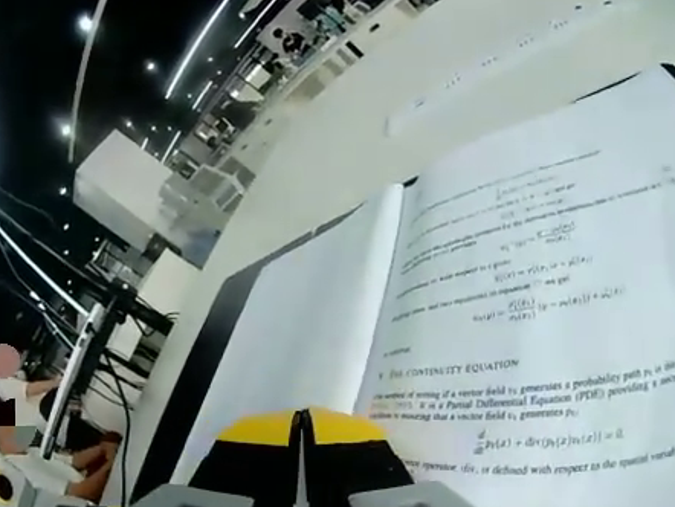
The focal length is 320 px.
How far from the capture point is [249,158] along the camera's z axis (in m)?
2.70

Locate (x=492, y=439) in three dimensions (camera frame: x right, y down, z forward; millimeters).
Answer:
(53, 58, 84)

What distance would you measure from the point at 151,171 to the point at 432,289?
476.1cm

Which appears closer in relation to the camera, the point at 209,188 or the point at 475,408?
the point at 475,408

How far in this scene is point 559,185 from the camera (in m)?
0.12

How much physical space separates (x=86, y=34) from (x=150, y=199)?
2442mm

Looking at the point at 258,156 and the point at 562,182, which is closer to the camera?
the point at 562,182

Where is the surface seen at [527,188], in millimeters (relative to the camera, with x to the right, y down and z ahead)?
(93, -32, 135)

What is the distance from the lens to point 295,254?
307 millimetres

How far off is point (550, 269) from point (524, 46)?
0.26 metres

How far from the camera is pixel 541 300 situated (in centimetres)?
10.2

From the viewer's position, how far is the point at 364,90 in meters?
0.53

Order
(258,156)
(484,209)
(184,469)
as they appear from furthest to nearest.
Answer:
(258,156) → (184,469) → (484,209)

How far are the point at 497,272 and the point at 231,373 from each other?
227 mm

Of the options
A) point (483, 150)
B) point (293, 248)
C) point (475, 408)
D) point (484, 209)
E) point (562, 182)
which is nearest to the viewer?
point (475, 408)

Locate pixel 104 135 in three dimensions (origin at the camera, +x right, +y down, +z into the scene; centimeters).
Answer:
(-336.1, -184.3, 363.1)

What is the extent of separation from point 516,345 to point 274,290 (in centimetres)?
22.6

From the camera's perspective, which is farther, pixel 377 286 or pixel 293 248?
pixel 293 248

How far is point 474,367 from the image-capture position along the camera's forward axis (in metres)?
0.11

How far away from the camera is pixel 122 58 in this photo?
9.515 ft

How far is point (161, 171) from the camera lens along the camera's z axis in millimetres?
3999

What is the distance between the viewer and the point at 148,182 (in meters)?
3.84

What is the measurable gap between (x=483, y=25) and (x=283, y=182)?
1.361ft
